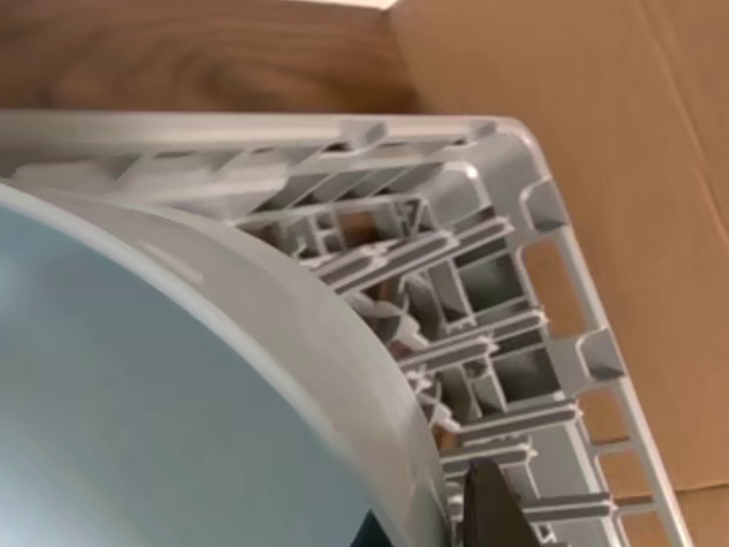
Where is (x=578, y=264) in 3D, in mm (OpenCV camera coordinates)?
(127, -5, 377)

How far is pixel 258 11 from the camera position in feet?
1.368

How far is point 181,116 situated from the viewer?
0.226 meters

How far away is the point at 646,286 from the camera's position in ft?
1.367

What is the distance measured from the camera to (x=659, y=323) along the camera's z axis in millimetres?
417

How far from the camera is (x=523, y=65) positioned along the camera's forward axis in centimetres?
43.8

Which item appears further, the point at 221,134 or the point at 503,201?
the point at 503,201

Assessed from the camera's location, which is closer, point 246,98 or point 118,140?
point 118,140

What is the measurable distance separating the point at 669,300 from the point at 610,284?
0.040m

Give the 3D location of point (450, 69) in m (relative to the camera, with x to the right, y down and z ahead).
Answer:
(0.064, -0.149, 0.477)

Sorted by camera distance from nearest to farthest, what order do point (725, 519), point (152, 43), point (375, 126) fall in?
point (375, 126) → point (152, 43) → point (725, 519)

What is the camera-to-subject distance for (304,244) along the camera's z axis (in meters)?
0.351

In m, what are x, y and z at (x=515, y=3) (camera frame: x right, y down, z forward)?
(0.101, -0.182, 0.431)

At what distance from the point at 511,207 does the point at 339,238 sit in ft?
0.358

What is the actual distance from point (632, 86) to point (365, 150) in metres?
0.199

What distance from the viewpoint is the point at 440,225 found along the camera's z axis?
42.6 centimetres

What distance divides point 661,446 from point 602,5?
29.9 cm

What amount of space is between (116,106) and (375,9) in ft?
0.783

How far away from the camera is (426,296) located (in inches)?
15.93

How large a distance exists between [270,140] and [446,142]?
0.416 feet

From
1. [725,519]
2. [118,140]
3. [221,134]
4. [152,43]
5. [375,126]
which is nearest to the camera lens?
[118,140]

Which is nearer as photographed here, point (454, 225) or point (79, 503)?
point (79, 503)

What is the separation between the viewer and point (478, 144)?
377mm
